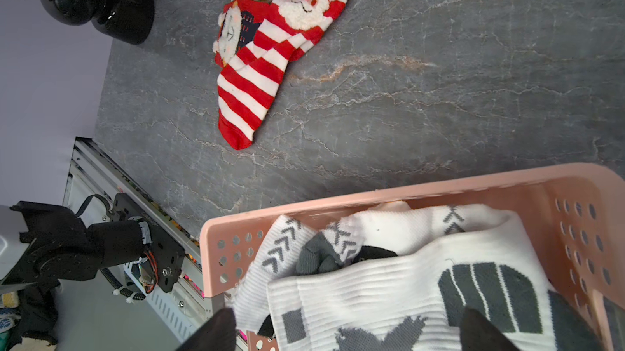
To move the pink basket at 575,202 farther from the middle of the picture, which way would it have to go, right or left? right
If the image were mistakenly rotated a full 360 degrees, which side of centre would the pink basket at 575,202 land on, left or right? right
